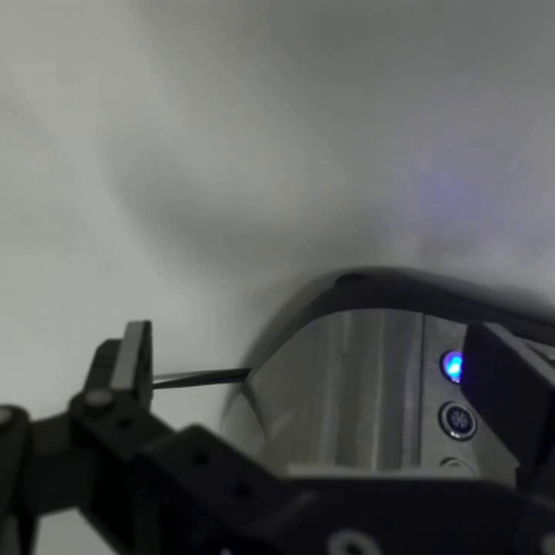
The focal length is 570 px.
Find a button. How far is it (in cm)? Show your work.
Position in the image: (459, 426)
Opposite edges: (439, 413), (476, 431)
Size in the image = sqrt((476 - 439)^2 + (431 - 413)^2) = 41 px
Actual size: about 1.2 cm
Distance = focal length * actual size / size in the image = 570 * 1.2 / 41 = 16.7 cm
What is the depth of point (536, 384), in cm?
12.8
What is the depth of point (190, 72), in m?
0.165
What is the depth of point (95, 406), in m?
0.112
